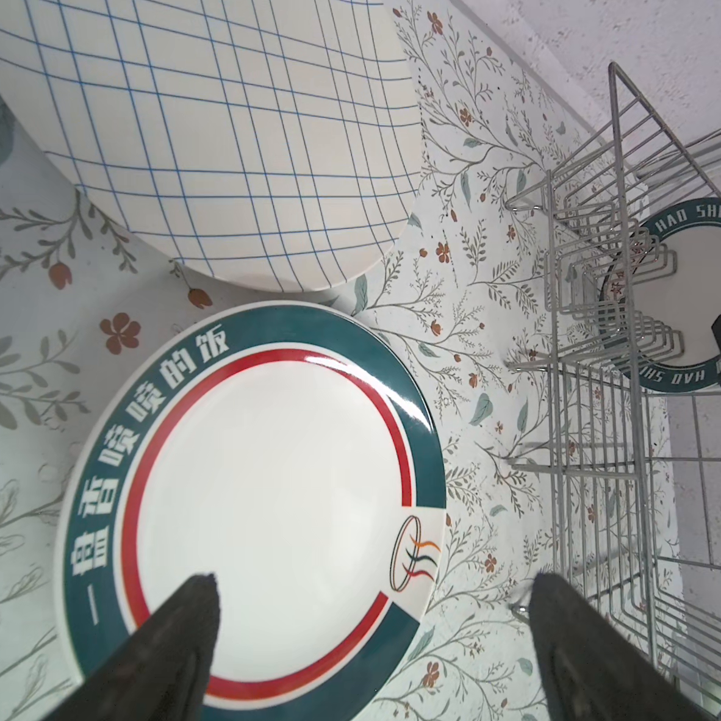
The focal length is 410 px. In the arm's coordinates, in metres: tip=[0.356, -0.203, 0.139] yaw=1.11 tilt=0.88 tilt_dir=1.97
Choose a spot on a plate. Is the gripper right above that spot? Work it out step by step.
Plate: at (260, 471)
Spot straight below the gripper: (213, 513)
Gap right in the picture ≈ 0.023 m
Gap up in the picture ≈ 0.017 m
Picture right, in the arm's axes = (cos(yaw), sin(yaw)) = (cos(1.11), sin(1.11)) = (0.445, 0.896)
Picture up, in the arm's axes = (-sin(yaw), cos(yaw)) = (-0.896, 0.445)
Move = gap right · picture right + gap up · picture up = 0.023 · (0.445, 0.896) + 0.017 · (-0.896, 0.445) = (-0.005, 0.028) m
Target = tip + move = (0.356, -0.203) + (-0.005, 0.028) = (0.351, -0.175) m
Distance to move = √((-0.005)² + 0.028²) = 0.028 m
Lined up (within 0.02 m)? 0.028 ≥ 0.02, so no
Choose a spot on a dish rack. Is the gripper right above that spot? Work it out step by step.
Dish rack: at (598, 326)
Spot straight below the gripper: (213, 513)
Gap right in the picture ≈ 0.399 m
Gap up in the picture ≈ 0.142 m
Picture right, in the arm's axes = (cos(yaw), sin(yaw)) = (cos(1.11), sin(1.11)) = (0.445, 0.896)
Picture up, in the arm's axes = (-sin(yaw), cos(yaw)) = (-0.896, 0.445)
Move = gap right · picture right + gap up · picture up = 0.399 · (0.445, 0.896) + 0.142 · (-0.896, 0.445) = (0.050, 0.421) m
Target = tip + move = (0.356, -0.203) + (0.050, 0.421) = (0.406, 0.218) m
Distance to move = √(0.050² + 0.421²) = 0.424 m
Lined up (within 0.02 m)? 0.424 ≥ 0.02, so no
